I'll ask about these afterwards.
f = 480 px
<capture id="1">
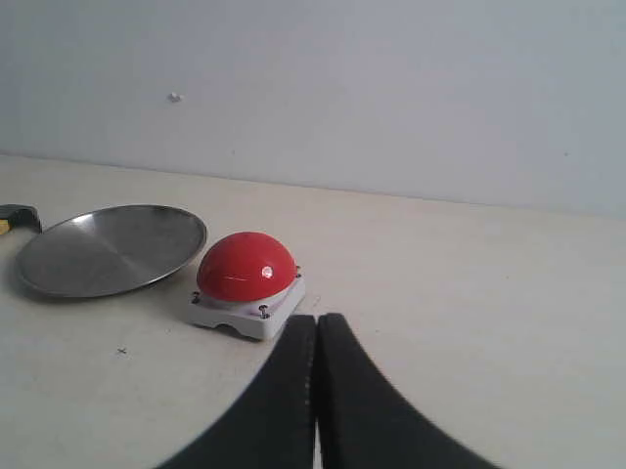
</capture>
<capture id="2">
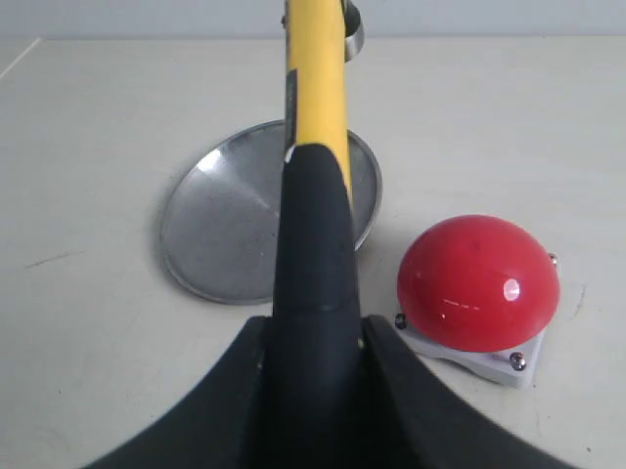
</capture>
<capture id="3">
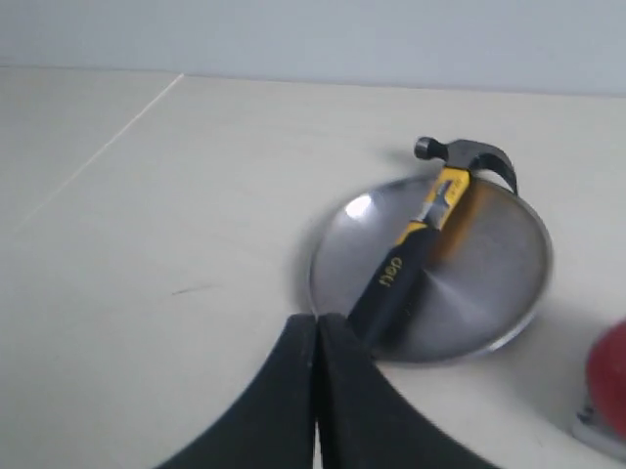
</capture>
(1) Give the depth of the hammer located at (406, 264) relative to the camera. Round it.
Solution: 38cm
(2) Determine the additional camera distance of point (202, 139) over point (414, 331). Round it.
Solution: 32cm
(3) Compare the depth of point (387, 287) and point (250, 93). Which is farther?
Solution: point (250, 93)
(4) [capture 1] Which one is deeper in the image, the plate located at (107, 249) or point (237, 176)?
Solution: point (237, 176)
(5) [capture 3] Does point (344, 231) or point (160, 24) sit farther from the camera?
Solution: point (160, 24)
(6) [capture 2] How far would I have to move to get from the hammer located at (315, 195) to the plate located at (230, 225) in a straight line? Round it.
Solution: 33cm
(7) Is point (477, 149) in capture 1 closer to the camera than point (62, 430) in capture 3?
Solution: nope
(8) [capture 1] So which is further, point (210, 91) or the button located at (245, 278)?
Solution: point (210, 91)
